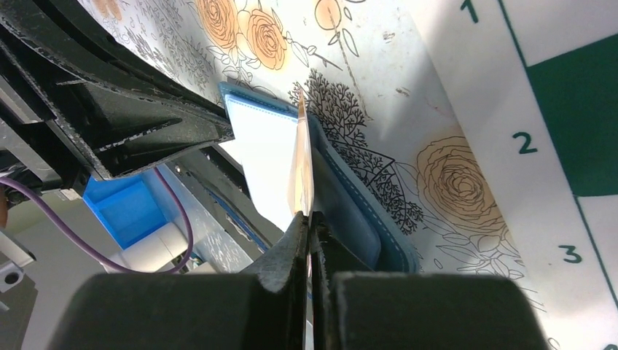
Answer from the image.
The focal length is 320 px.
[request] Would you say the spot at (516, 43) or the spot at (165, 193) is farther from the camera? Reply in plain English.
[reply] As for the spot at (516, 43) and the spot at (165, 193), the farther away is the spot at (165, 193).
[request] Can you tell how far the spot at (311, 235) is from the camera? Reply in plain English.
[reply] The spot at (311, 235) lies at roughly 118 mm from the camera.
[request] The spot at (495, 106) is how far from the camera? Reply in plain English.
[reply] The camera sees the spot at (495, 106) at a depth of 85 mm.
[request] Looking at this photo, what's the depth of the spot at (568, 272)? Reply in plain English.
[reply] Seen from the camera, the spot at (568, 272) lies at a depth of 94 mm.
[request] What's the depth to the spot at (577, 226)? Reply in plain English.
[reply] The camera is separated from the spot at (577, 226) by 86 mm.
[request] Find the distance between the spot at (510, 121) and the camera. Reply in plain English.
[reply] In this image, the depth of the spot at (510, 121) is roughly 85 mm.
